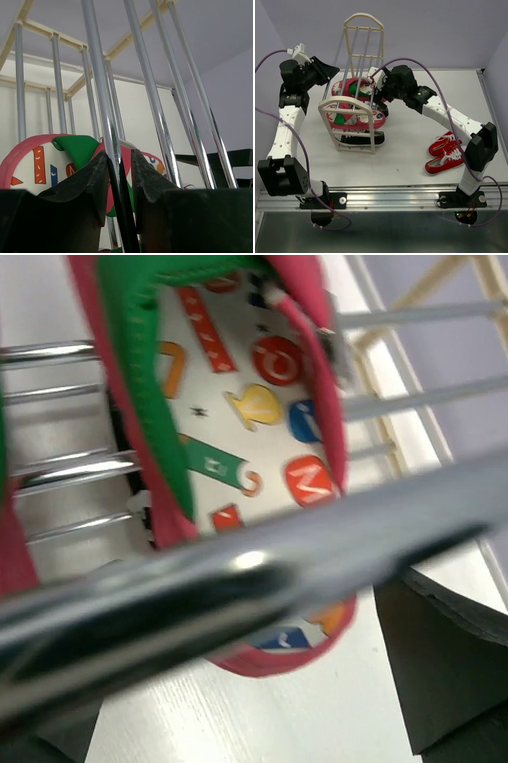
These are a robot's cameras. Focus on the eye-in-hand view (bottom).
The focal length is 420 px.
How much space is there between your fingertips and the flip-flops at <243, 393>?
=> 2.9 inches
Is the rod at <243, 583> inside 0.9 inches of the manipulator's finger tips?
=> no
